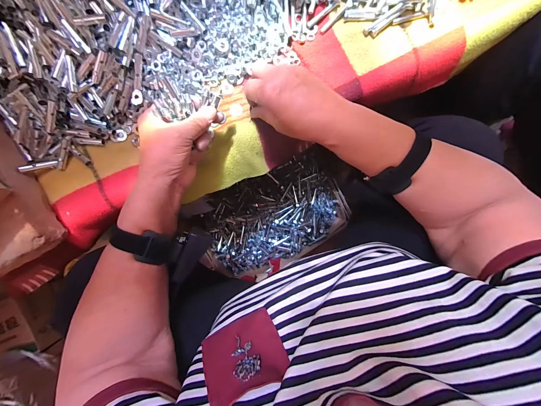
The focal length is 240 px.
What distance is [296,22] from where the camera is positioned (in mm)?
346

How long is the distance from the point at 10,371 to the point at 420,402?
71.2 cm

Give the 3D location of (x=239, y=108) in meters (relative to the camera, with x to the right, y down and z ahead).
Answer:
(-0.046, -0.138, 0.355)

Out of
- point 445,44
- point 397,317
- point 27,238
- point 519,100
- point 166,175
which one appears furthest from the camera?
point 519,100

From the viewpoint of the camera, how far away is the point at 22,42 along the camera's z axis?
312mm

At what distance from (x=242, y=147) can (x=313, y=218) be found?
1.163 ft

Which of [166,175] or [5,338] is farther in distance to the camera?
[5,338]

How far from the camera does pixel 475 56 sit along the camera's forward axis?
0.40m

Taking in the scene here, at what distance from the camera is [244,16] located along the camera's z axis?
1.082 feet

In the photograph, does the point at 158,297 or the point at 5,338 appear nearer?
the point at 158,297

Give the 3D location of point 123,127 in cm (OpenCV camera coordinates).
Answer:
(-22.1, -11.4, 36.3)

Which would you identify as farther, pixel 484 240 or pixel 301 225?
pixel 301 225

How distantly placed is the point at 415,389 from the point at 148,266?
0.909 feet

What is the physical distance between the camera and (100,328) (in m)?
0.26

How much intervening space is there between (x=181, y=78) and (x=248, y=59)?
100mm

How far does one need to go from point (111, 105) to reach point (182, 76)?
0.347 ft

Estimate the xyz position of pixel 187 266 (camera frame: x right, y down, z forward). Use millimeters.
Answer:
(-107, 83, 313)

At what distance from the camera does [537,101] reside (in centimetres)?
41.5

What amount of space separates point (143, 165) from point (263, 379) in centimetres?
25.7

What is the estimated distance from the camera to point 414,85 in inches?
15.40

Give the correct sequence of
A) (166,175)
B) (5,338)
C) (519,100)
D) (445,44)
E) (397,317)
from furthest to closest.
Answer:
1. (5,338)
2. (519,100)
3. (445,44)
4. (166,175)
5. (397,317)

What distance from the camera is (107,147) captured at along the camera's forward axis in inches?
14.12

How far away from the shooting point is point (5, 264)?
0.31 metres
